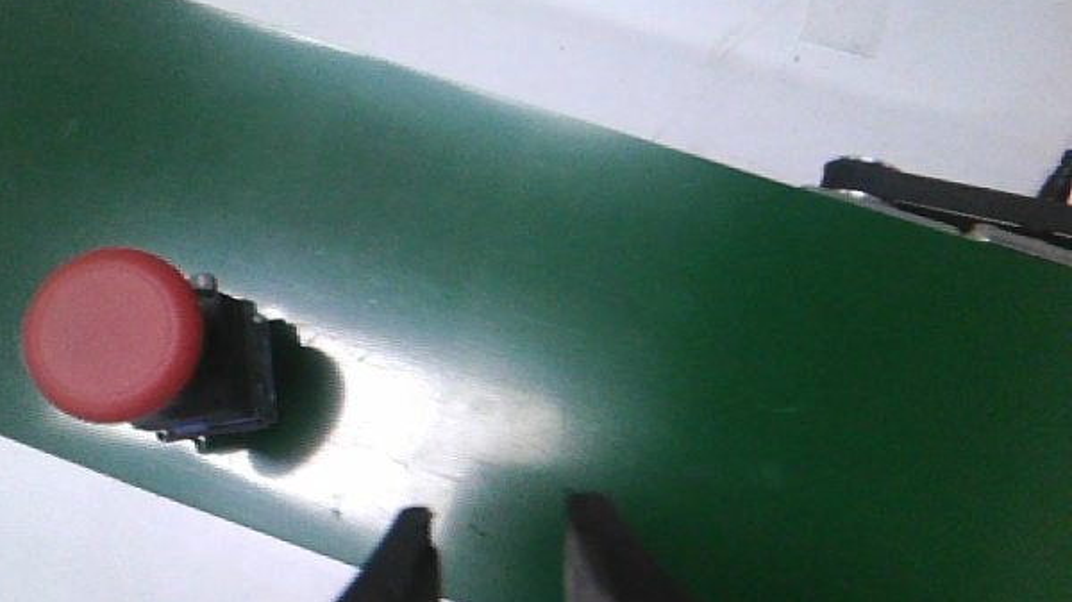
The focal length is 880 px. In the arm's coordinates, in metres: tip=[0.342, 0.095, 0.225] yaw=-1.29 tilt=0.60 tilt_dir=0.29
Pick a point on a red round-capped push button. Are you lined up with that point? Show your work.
Red round-capped push button: pixel (113, 324)
Where the gripper would land if lowered straight down: (518, 555)
Offset right in the picture ≈ -0.082 m
Offset up in the picture ≈ 0.050 m
Picture right, in the arm's axes = (cos(yaw), sin(yaw)) = (cos(-1.29), sin(-1.29)) = (0.277, -0.961)
Picture up, in the arm's axes = (-sin(yaw), cos(yaw)) = (0.961, 0.277)
Move = offset right · picture right + offset up · picture up = -0.082 · (0.277, -0.961) + 0.050 · (0.961, 0.277) = (0.025, 0.093) m
New position = tip + move = (0.342, 0.095) + (0.025, 0.093) = (0.367, 0.188) m
Length of the move = √(0.025² + 0.093²) = 0.096 m
Lined up (within 0.02 m)? 0.096 ≥ 0.02, so no
